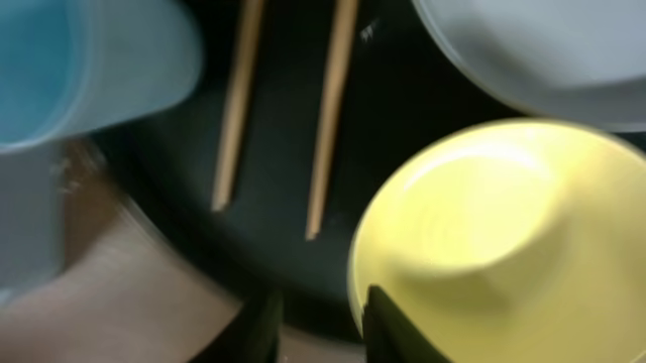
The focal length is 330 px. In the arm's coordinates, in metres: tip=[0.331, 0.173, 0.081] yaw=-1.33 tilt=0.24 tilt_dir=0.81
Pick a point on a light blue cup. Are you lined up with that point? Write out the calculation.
Light blue cup: pixel (102, 55)
Where the gripper would land: (341, 211)
Error right in the image: about -0.061 m
Error up in the image: about 0.069 m
Image right, in the arm's axes = (cos(yaw), sin(yaw)) = (cos(-1.33), sin(-1.33)) = (0.238, -0.971)
Image up, in the arm's axes = (-sin(yaw), cos(yaw)) = (0.971, 0.238)
Move = error right * image right + error up * image up = -0.061 * (0.238, -0.971) + 0.069 * (0.971, 0.238) = (0.052, 0.076) m
Target = tip + move = (0.331, 0.173) + (0.052, 0.076) = (0.383, 0.249) m
Distance to move = sqrt(0.052^2 + 0.076^2) = 0.092 m
Lined up (within 0.02 m)? 0.092 >= 0.02, so no
